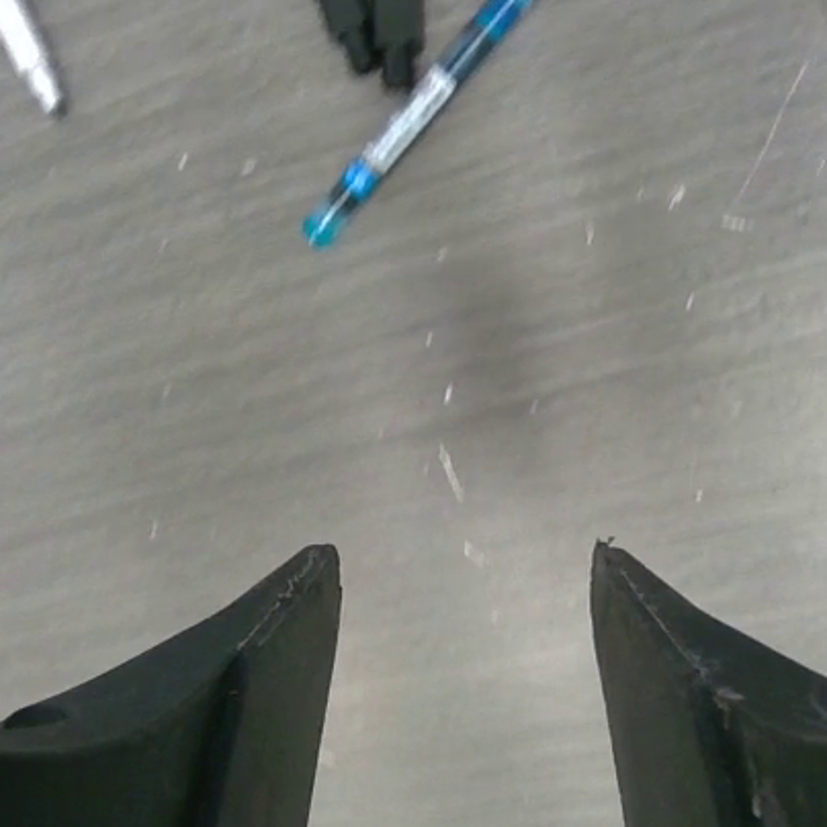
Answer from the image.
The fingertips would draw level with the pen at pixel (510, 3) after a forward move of 14.7 cm.
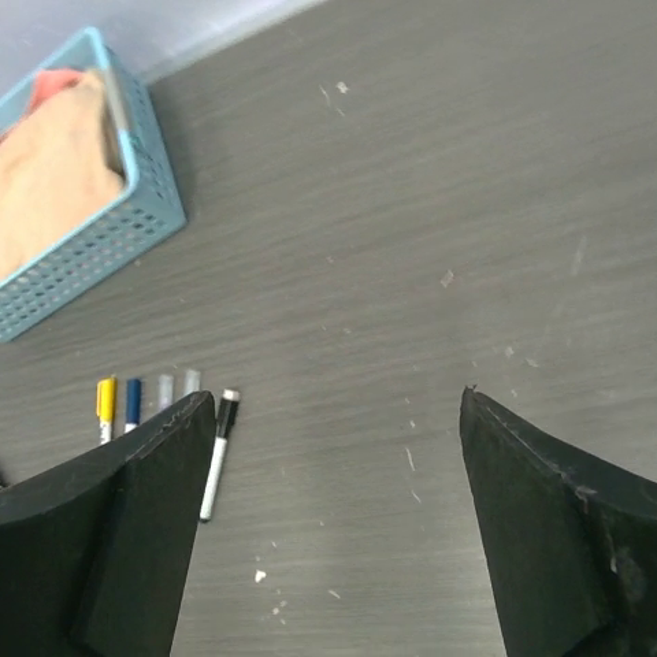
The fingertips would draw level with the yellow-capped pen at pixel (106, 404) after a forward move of 19.2 cm.
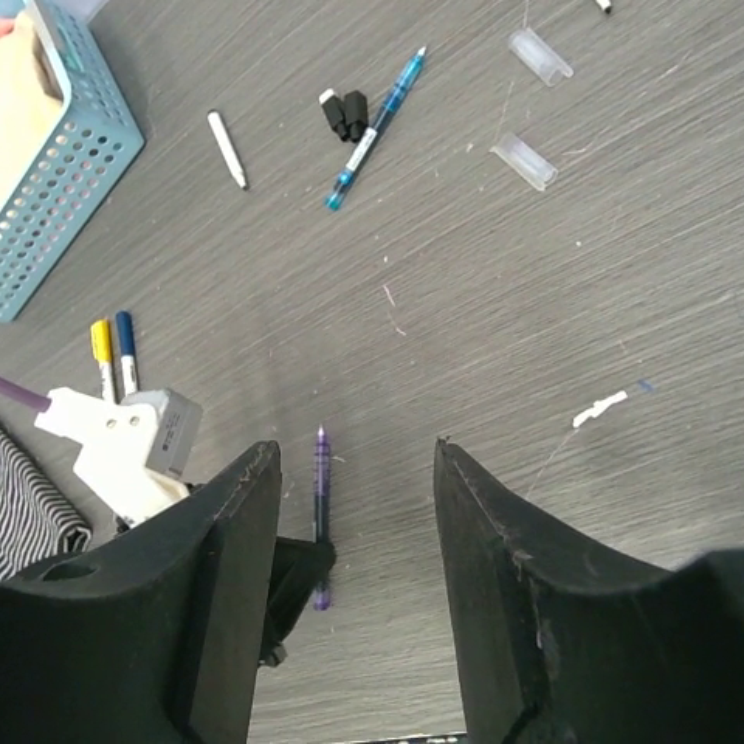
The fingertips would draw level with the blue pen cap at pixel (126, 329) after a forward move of 29.8 cm.
